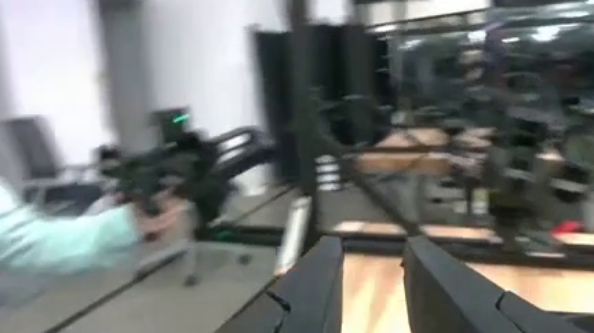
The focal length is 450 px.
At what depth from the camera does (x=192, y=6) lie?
15.596 ft

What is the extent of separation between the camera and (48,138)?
376.2 centimetres

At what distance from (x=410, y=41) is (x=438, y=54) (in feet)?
1.040

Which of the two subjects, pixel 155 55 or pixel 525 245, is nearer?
pixel 525 245

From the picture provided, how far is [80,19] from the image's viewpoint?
433.1cm

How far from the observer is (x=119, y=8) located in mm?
4761

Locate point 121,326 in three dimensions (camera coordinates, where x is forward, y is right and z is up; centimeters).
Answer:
(247.7, -93.8, -86.8)

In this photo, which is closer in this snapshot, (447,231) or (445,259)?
(445,259)

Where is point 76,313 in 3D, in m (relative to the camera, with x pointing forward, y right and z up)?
(2.730, -1.291, -0.867)

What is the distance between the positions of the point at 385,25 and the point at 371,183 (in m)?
4.026

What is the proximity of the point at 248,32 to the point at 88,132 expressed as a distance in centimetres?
180.7

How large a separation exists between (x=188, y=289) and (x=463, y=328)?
299.2cm

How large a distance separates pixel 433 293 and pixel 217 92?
190.37 inches

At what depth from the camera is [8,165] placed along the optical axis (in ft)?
12.706

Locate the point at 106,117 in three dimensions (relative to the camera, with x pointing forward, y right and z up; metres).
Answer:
(4.527, -1.817, 0.467)

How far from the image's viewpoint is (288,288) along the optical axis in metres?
0.077

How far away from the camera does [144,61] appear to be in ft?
16.183

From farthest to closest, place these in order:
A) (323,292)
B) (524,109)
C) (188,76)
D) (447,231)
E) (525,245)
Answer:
(188,76), (447,231), (525,245), (524,109), (323,292)

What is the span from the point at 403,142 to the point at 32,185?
9.649ft

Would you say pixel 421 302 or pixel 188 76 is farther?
pixel 188 76

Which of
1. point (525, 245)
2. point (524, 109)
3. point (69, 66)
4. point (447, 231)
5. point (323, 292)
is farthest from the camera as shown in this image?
point (69, 66)

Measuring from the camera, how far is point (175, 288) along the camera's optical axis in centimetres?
291.9

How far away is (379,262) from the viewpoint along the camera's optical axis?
0.804 meters
